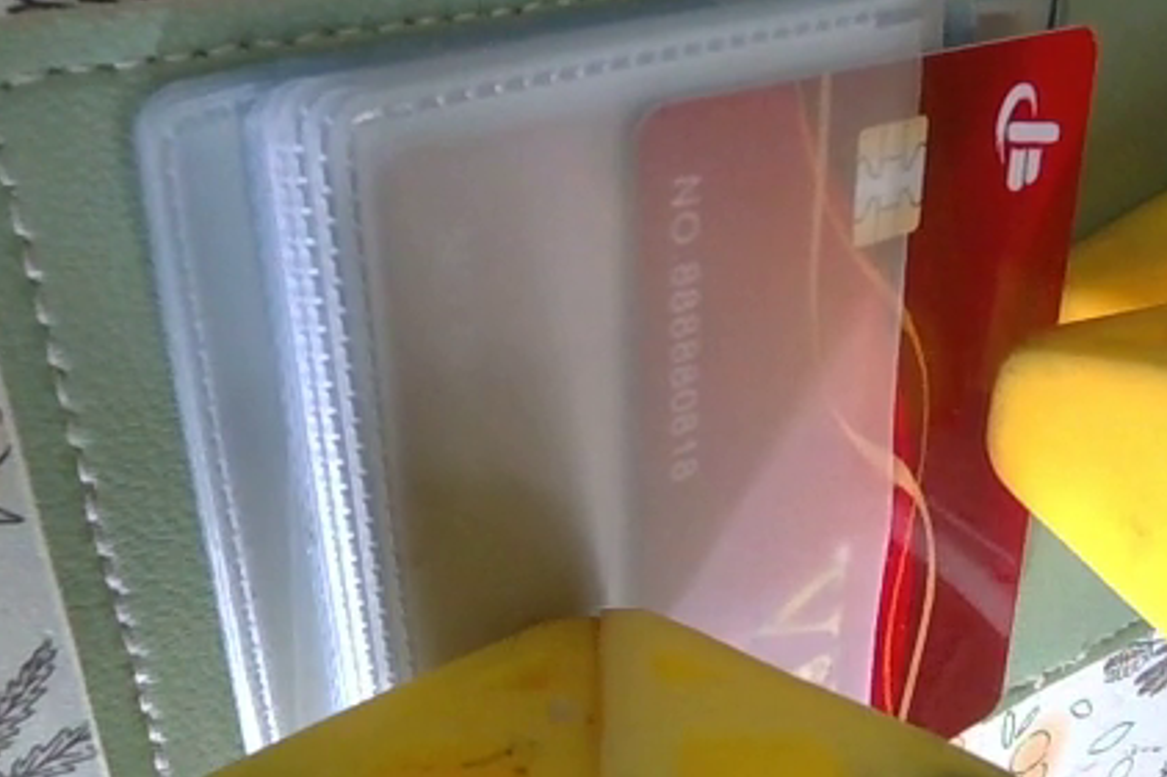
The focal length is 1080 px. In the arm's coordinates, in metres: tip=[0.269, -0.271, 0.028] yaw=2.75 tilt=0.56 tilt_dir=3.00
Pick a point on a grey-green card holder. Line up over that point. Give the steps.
Grey-green card holder: at (37, 441)
Where the gripper would land: (525, 588)
Offset right in the picture ≈ -0.039 m
Offset up in the picture ≈ 0.027 m
Picture right, in the arm's axes = (cos(yaw), sin(yaw)) = (cos(2.75), sin(2.75)) = (-0.924, 0.382)
Picture up, in the arm's axes = (-sin(yaw), cos(yaw)) = (-0.382, -0.924)
Move = offset right × picture right + offset up × picture up = -0.039 × (-0.924, 0.382) + 0.027 × (-0.382, -0.924) = (0.026, -0.040) m
Goal = tip + move = (0.269, -0.271) + (0.026, -0.040) = (0.295, -0.311) m
Distance to move = √(0.026² + (-0.040)²) = 0.048 m
Lined up before moving (within 0.02 m)? 0.048 ≥ 0.02, so no
